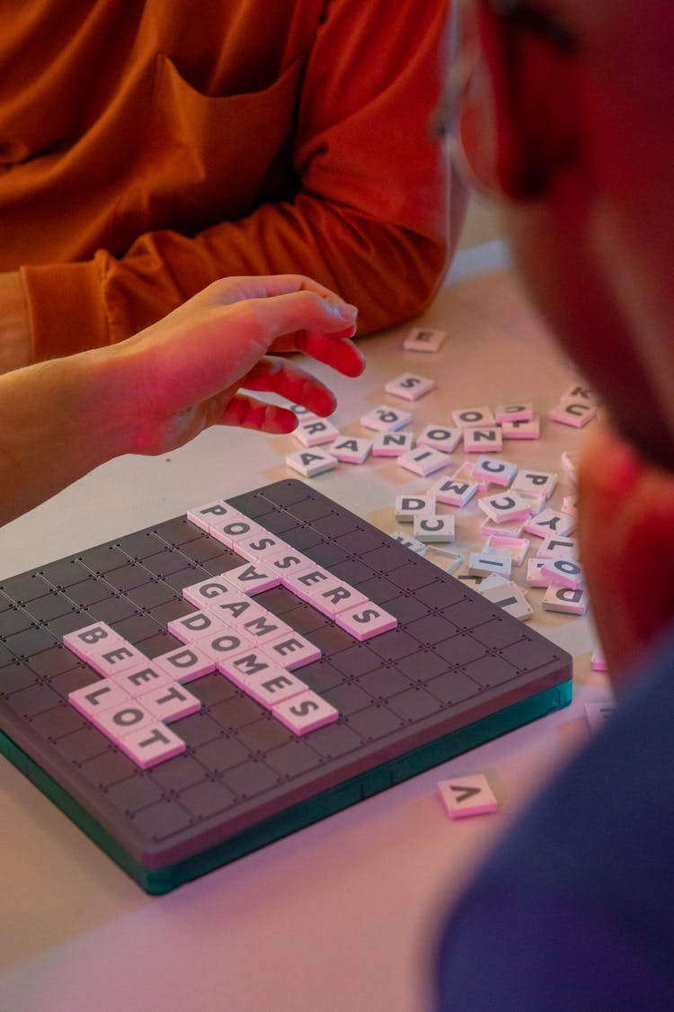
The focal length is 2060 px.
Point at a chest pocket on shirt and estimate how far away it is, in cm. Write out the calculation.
Position in the image: (206, 152)
Endpoints: (117, 228), (303, 63)
Span in the image = √((303 - 117)² + (228 - 63)²) = 249 px
Real span ≈ 17.5 cm
Distance from the camera = focal length · real span / span in the image = 2060 · 17.5 / 249 = 144.8 cm
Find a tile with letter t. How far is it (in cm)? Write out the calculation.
Position in the image: (152, 745)
Endpoints: (119, 747), (184, 742)
Span in the image = √((184 - 119)² + (747 - 742)²) = 65 px
Real span ≈ 3.1 cm
Distance from the camera = focal length · real span / span in the image = 2060 · 3.1 / 65 = 98.2 cm
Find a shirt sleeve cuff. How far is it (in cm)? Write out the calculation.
Position in the image: (65, 308)
Endpoints: (61, 264), (69, 354)
Span in the image = √((69 - 61)² + (354 - 264)²) = 90 px
Real span ≈ 6.1 cm
Distance from the camera = focal length · real span / span in the image = 2060 · 6.1 / 90 = 139.6 cm
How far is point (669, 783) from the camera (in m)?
0.648
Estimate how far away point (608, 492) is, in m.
0.798
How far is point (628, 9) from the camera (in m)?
0.654
